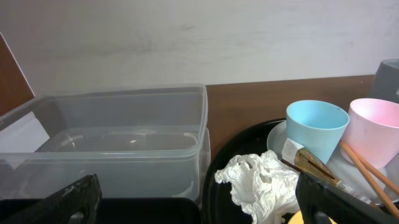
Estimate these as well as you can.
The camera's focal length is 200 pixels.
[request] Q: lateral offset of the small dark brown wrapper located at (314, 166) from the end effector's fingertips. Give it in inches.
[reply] 5.7 in to the right
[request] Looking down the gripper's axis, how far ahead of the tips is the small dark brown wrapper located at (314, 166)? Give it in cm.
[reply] 12.6 cm
